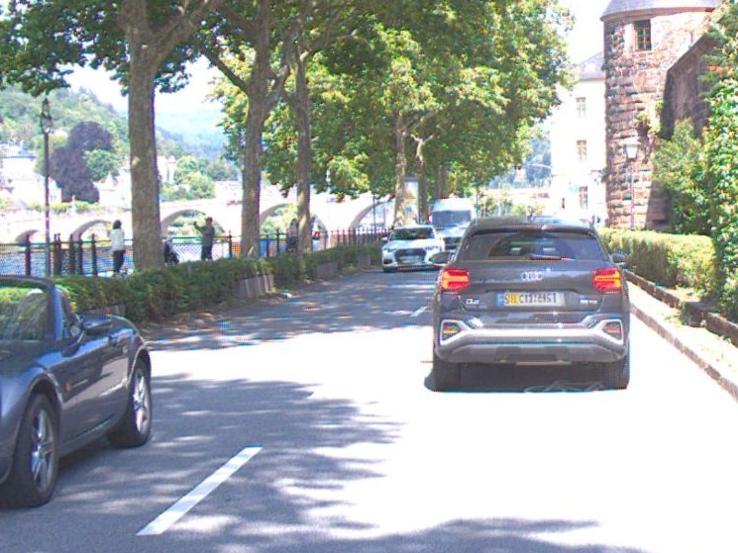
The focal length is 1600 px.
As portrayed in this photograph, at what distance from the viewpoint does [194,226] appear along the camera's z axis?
173 feet

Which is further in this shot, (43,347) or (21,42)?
(21,42)

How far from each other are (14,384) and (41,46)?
37903 mm

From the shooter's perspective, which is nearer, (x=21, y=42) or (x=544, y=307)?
(x=544, y=307)

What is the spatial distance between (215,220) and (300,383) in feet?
126

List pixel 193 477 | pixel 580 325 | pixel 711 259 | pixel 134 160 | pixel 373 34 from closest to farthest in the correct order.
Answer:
pixel 193 477 < pixel 580 325 < pixel 711 259 < pixel 134 160 < pixel 373 34

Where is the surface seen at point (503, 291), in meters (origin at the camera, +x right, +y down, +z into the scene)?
(1.11, 0.12, 13.16)

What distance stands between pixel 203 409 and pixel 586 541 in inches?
253

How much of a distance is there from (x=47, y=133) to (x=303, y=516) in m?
25.9

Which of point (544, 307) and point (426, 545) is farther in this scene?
point (544, 307)

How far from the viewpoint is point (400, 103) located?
257ft

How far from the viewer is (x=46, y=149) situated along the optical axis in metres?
33.2

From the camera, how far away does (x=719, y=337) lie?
1808 cm

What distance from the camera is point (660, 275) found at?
3125 centimetres

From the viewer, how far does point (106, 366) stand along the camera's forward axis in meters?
10.3

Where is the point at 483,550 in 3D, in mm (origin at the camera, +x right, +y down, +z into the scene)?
(525, 1197, 7364)

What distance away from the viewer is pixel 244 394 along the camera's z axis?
14.4 metres

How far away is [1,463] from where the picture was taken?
9.19 meters

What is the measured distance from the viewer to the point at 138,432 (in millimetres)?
11771

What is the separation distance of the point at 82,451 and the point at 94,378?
1.48ft

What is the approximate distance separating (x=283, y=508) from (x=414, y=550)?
3.96 ft

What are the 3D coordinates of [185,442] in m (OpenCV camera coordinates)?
(-1.24, 1.09, 11.36)

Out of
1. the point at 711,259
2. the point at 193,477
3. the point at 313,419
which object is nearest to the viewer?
the point at 193,477
